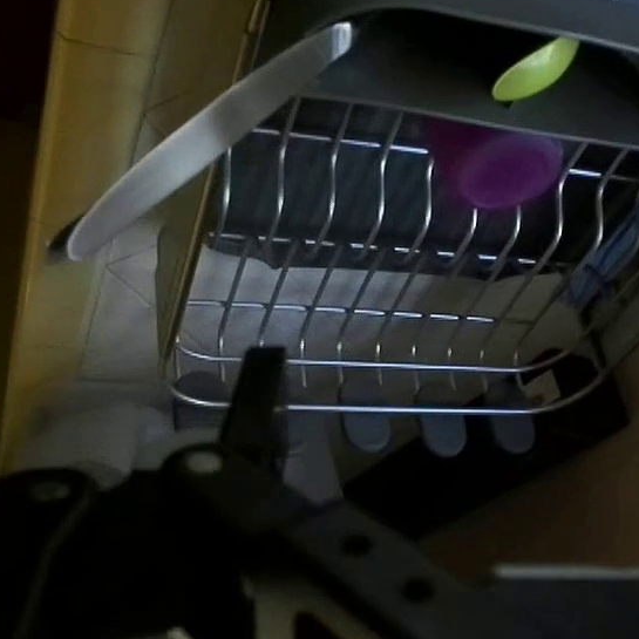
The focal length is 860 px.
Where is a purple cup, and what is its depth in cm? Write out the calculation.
Position in the image: (498, 167)
Edges: (434, 159), (556, 180)
Size in pixels = √((556 − 434)² + (180 − 159)²) = 124 px
Actual size ≈ 6.0 cm
Distance = focal length × actual size / size in pixels = 860 × 6.0 / 124 = 41.6 cm
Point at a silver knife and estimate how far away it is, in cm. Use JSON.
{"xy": [253, 99], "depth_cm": 28.3}
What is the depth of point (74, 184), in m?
0.547
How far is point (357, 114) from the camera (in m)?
0.483
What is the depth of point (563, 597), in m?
0.092
